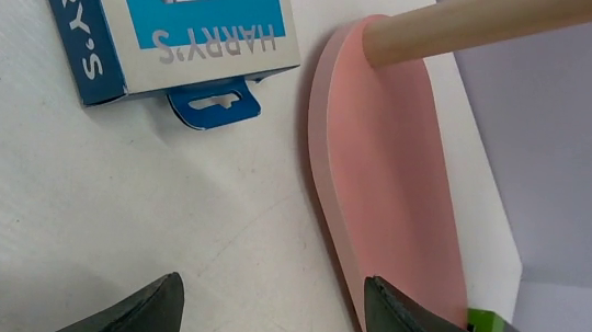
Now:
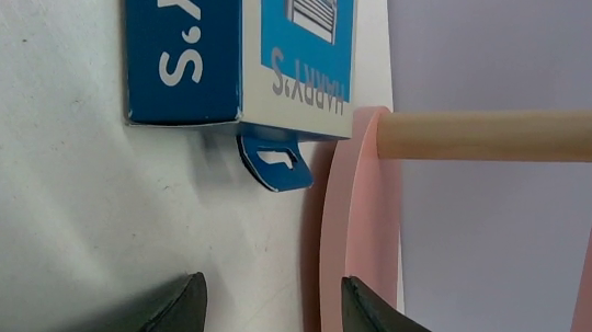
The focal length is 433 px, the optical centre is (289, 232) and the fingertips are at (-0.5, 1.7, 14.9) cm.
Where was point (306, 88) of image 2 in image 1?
[209, 45]
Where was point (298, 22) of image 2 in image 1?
out of view
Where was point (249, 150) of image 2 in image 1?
[177, 104]
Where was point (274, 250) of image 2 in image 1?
[263, 170]
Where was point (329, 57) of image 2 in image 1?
[240, 9]
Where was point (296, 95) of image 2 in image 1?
[195, 56]
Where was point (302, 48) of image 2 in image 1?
[194, 17]
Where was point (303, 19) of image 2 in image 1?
out of view
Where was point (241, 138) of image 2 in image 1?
[169, 96]
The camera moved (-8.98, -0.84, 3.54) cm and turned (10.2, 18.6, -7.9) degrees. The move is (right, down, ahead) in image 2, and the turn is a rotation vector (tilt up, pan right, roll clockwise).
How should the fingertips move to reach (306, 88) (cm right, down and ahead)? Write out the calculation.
Match in image 1: (209, 45)
Lens distortion: small
Corrected for the turn = (209, 45) rotated by (-10.2, -18.6, 7.9) degrees = (83, 97)
Shift in x = 83 − 306 = -223 px
Pixels from centre = 83 − 289 = -206 px
Depth = (focal length × move right − pixels from centre × move ahead) ÷ shift = (433 × (-8.98) − (-206) × 3.54) ÷ (-223) = (-3888.34 − (-729.24)) ÷ (-223) = -3159.1 ÷ (-223) = 14.2 cm
Right of the camera = (x − centre x) × depth ÷ focal length = (306 − 289) × 14.2 ÷ 433 = 0.6 cm
Down from the camera = (y − centre y) × depth ÷ focal length = (88 − 232) × 14.2 ÷ 433 = -4.7 cm
Offset = (right, down, depth) − fingertips = (0.6, -4.7, 14.2) − (-0.5, 1.7, 14.9) = (1.1, -6.4, -0.7) cm
Between the fingers? no
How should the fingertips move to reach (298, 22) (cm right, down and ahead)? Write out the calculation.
Match in image 1: out of view, so can't triangulate
Depth ≈ 13.1 cm
Right of the camera = (x − centre x) × depth ÷ focal length = (298 − 289) × 13.1 ÷ 433 = 0.3 cm
Down from the camera = (y − centre y) × depth ÷ focal length = (22 − 232) × 13.1 ÷ 433 = -6.4 cm
Offset = (right, down, depth) − fingertips = (0.3, -6.4, 13.1) − (-0.5, 1.7, 14.9) = (0.8, -8.1, -1.8) cm
Between the fingers? no
